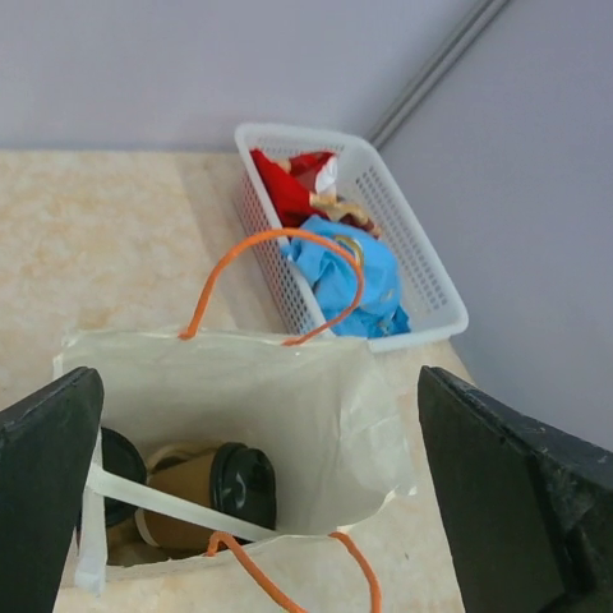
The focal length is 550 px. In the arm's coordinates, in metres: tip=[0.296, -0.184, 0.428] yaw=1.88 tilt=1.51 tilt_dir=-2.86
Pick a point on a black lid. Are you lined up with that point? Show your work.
Black lid: pixel (243, 473)
Spot straight below the gripper: (31, 600)
Gap right in the picture ≈ 0.124 m
Gap up in the picture ≈ 0.082 m
Picture right, in the arm's axes = (cos(yaw), sin(yaw)) = (cos(1.88), sin(1.88)) = (-0.304, 0.953)
Picture up, in the arm's axes = (-sin(yaw), cos(yaw)) = (-0.953, -0.304)
Move = gap right × picture right + gap up × picture up = 0.124 × (-0.304, 0.953) + 0.082 × (-0.953, -0.304) = (-0.116, 0.093) m
New position = tip + move = (0.296, -0.184) + (-0.116, 0.093) = (0.180, -0.091) m
Length of the move = √((-0.116)² + 0.093²) = 0.149 m
Lined up (within 0.02 m)? 0.149 ≥ 0.02, so no
